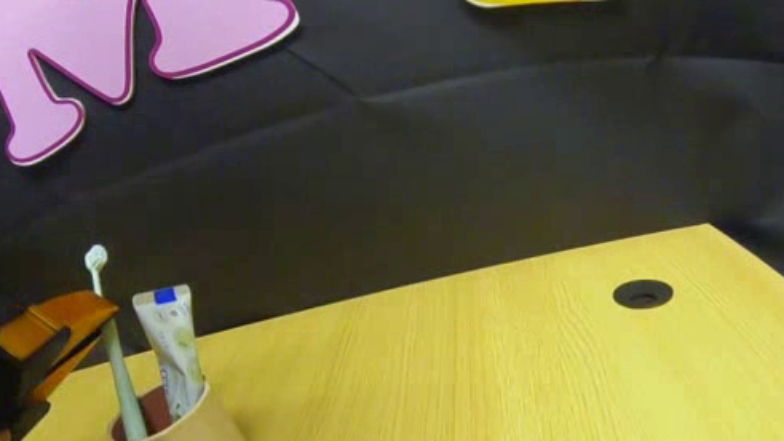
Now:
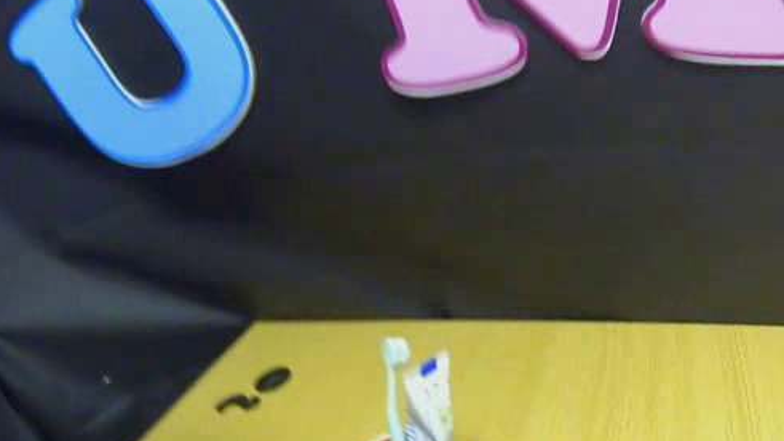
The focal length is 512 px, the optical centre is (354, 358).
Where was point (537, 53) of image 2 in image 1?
[89, 111]
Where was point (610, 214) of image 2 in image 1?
[188, 222]
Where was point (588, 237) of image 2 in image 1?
[182, 246]
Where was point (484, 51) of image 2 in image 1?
[59, 122]
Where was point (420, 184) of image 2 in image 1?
[55, 232]
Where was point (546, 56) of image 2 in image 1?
[96, 111]
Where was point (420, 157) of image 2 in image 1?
[48, 211]
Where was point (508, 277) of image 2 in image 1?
hidden
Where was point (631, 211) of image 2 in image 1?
[201, 215]
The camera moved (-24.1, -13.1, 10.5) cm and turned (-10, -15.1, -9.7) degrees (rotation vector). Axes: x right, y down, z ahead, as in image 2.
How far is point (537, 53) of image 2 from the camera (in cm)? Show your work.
Match in image 1: (89, 111)
Lens distortion: too large to triangulate
Estimated depth ≈ 30.5 cm
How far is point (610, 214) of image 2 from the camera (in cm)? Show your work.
Match in image 1: (188, 222)
Lens distortion: too large to triangulate
Estimated depth ≈ 41.1 cm
